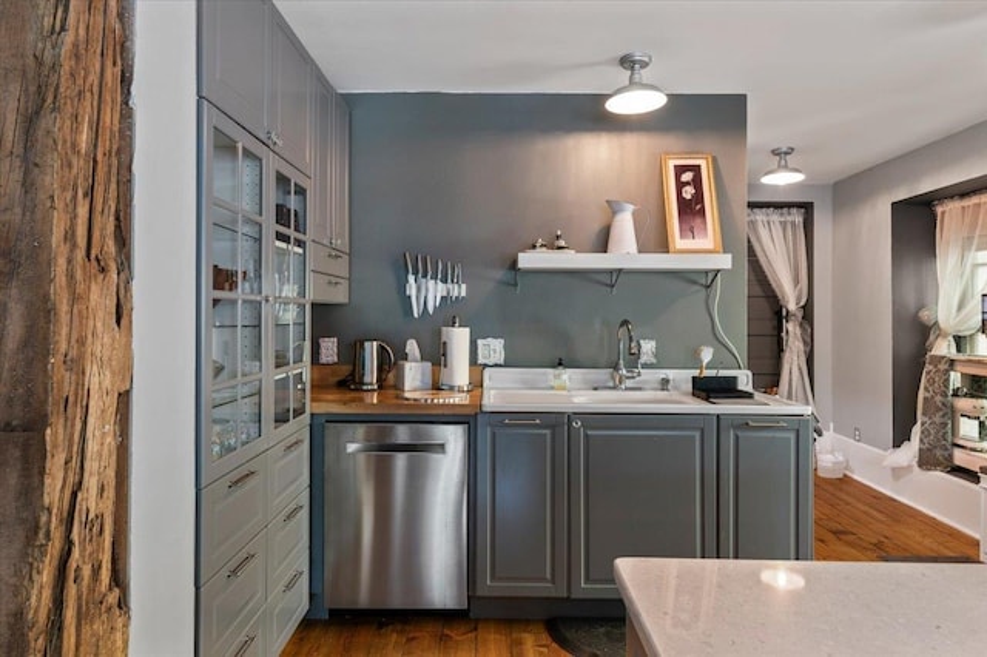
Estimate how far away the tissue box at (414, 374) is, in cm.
277.9
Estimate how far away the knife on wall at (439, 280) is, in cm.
289.8
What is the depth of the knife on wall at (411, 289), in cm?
286.8
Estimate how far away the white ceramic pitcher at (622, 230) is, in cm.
281.1
